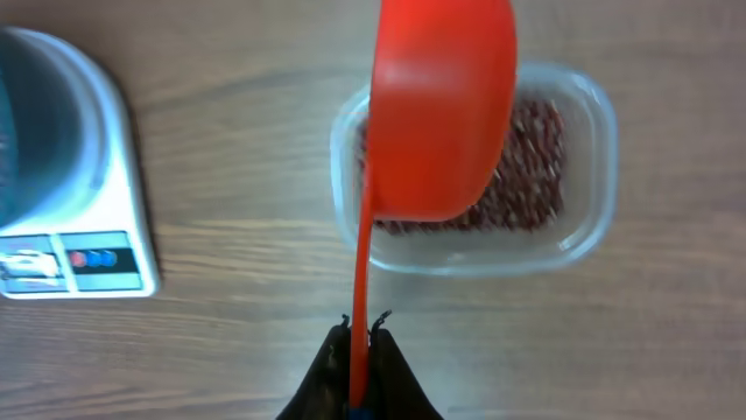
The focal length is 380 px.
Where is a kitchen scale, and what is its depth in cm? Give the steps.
Pixel: (76, 249)
Edges: (79, 50), (79, 298)
Size in pixels = 298 - 50 = 248 px
True size ≈ 20.8 cm
Distance from the camera = focal length × true size / size in pixels = 380 × 20.8 / 248 = 31.9 cm
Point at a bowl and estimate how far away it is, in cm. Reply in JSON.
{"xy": [498, 252], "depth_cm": 29.2}
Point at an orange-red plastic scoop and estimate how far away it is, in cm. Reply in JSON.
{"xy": [444, 71], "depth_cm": 8.8}
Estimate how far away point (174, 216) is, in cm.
32.2
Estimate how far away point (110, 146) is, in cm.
29.1
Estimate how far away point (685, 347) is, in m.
0.287
